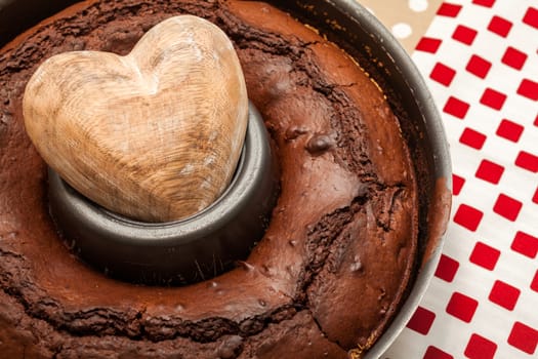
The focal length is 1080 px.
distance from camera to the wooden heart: 47 cm.
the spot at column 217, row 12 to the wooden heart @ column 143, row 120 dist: 12 cm.
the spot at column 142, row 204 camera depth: 48 cm.
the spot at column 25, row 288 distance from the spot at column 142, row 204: 7 cm.
